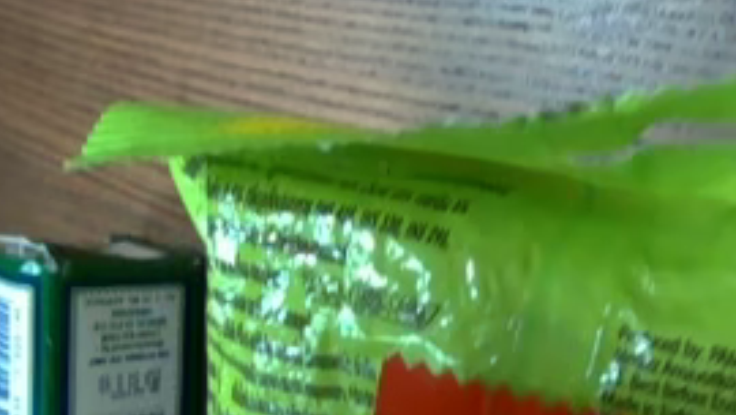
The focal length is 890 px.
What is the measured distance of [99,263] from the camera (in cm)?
17.0

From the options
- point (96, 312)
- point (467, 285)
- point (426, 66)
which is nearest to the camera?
point (467, 285)

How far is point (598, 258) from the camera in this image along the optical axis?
90 mm

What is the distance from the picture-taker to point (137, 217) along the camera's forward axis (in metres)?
0.202

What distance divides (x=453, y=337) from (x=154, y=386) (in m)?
0.097

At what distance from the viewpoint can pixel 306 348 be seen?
113 mm

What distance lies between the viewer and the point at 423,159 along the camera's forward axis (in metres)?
0.104

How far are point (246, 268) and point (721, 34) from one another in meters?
0.068

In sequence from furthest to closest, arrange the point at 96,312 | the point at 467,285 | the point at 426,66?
the point at 96,312 > the point at 426,66 > the point at 467,285

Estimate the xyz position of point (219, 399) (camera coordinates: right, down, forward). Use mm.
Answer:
(-22, 28, 132)

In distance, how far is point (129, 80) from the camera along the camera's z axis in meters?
0.203

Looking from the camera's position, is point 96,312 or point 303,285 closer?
point 303,285

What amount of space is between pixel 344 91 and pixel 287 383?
0.059 m

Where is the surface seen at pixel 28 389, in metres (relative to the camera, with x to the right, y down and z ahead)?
(-0.061, 0.033, 0.165)

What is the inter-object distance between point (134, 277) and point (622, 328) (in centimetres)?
11.1

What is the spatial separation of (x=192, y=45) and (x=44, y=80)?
0.059 meters

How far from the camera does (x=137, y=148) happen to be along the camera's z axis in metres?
0.122

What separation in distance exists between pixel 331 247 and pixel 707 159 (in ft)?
0.151

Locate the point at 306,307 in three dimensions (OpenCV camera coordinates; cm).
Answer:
(-0.7, 1.3, 11.2)

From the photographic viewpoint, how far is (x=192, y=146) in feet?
0.384

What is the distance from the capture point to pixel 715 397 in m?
0.082

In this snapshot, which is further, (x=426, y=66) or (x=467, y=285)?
(x=426, y=66)
